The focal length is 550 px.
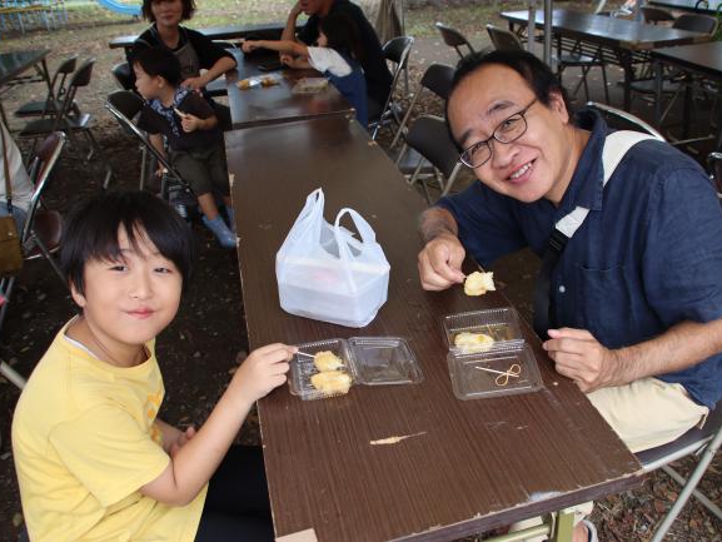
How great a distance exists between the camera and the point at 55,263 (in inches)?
124

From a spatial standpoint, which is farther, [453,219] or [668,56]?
[668,56]

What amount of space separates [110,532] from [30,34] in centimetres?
1512

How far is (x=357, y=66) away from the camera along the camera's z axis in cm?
422

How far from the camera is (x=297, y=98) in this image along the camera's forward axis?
140 inches

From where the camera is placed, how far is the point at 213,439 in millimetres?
1153

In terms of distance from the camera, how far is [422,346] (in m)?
1.27

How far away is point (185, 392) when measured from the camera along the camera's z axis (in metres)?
2.77

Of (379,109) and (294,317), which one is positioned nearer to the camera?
(294,317)

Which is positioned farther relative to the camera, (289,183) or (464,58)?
(289,183)

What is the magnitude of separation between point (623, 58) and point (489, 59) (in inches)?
181

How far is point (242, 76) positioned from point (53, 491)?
3644 millimetres

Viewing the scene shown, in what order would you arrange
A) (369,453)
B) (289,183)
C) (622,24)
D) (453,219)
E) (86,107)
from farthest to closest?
(86,107) > (622,24) > (289,183) > (453,219) > (369,453)

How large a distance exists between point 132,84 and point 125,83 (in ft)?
0.21

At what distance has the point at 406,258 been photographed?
65.8 inches

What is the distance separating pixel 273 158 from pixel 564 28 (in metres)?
4.53

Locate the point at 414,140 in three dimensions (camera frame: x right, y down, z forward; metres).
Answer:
(0.29, -0.70, 2.93)

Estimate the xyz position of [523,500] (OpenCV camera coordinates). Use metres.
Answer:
(0.26, 0.37, 0.88)

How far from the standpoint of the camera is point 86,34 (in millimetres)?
12870

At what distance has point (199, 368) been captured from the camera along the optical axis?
9.64 ft

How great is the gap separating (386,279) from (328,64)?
3.08 m

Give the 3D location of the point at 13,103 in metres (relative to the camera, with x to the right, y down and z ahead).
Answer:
(-5.23, -2.52, 8.38)

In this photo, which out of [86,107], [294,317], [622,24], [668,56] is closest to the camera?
[294,317]
